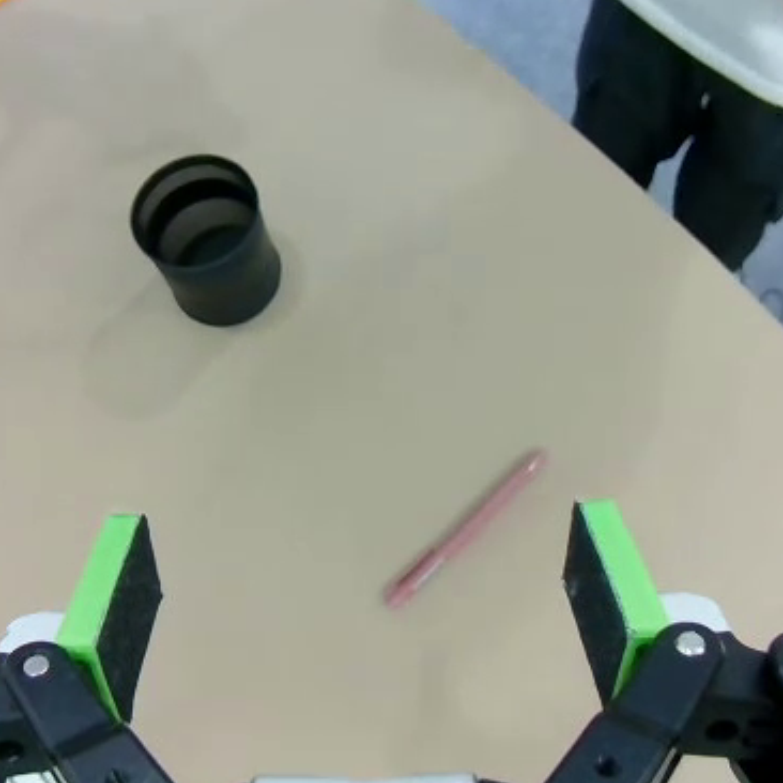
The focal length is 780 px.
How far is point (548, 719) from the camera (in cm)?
43.5
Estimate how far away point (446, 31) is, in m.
0.637
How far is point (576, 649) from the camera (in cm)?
45.1
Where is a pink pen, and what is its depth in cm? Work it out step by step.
Location: (403, 589)
Edges: (388, 604), (546, 451)
Size in pixels = √((546 - 388)² + (604 - 451)²) = 220 px
True size ≈ 14.3 cm
Distance from the camera = focal length · true size / size in pixels = 780 · 14.3 / 220 = 50.7 cm
